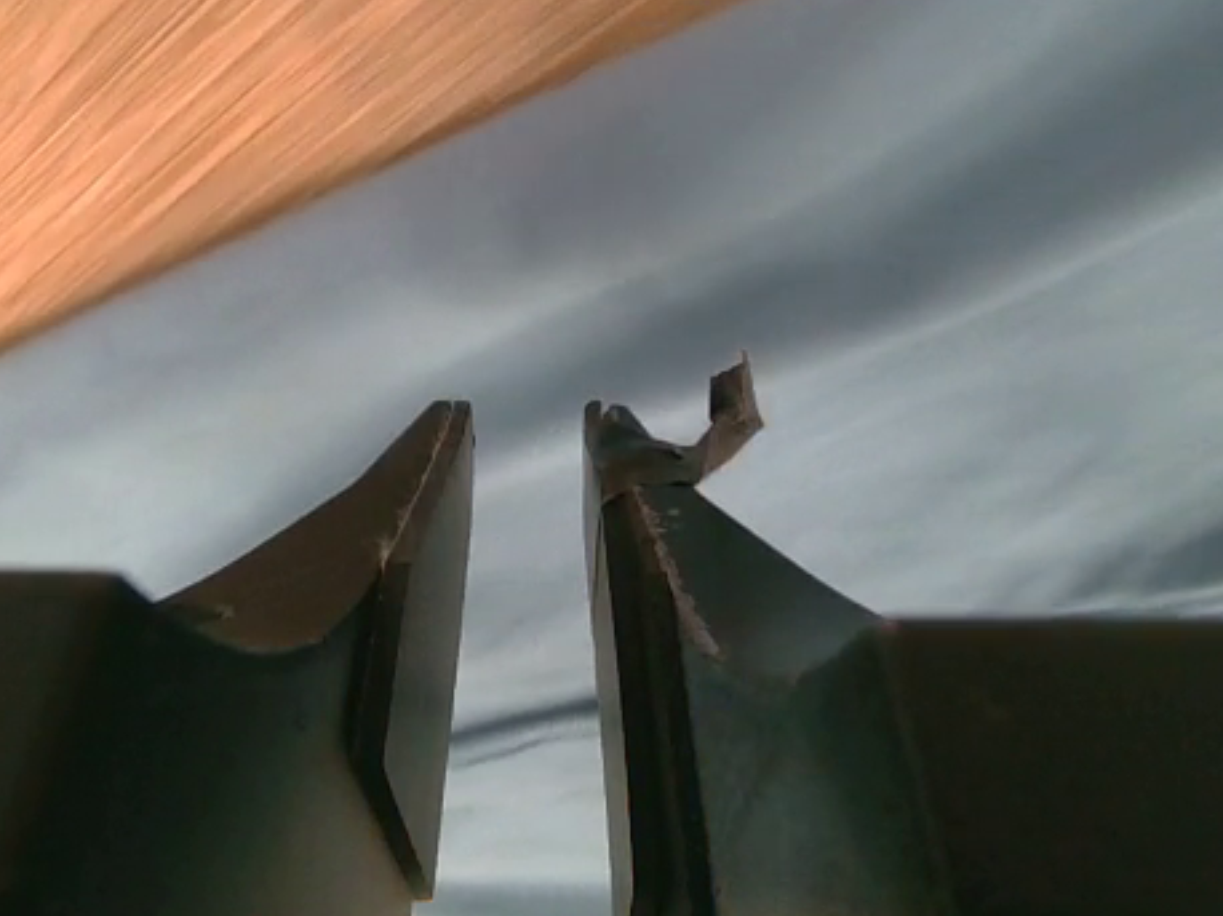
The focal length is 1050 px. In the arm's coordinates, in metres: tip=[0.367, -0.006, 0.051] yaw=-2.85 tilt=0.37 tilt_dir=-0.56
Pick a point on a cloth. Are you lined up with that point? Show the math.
Cloth: pixel (1024, 185)
Going straight down, the gripper lands at: (582, 291)
Error right in the image: about 0.064 m
Error up in the image: about 0.029 m
Image right, in the arm's axes = (cos(yaw), sin(yaw)) = (cos(-2.85), sin(-2.85)) = (-0.958, -0.287)
Image up, in the arm's axes = (-sin(yaw), cos(yaw)) = (0.287, -0.958)
Move = error right * image right + error up * image up = 0.064 * (-0.958, -0.287) + 0.029 * (0.287, -0.958) = (-0.053, -0.046) m
Goal = tip + move = (0.367, -0.006) + (-0.053, -0.046) = (0.314, -0.052) m
Length of the move = sqrt((-0.053)^2 + (-0.046)^2) = 0.070 m
Lined up (within 0.02 m)? 0.070 >= 0.02, so no
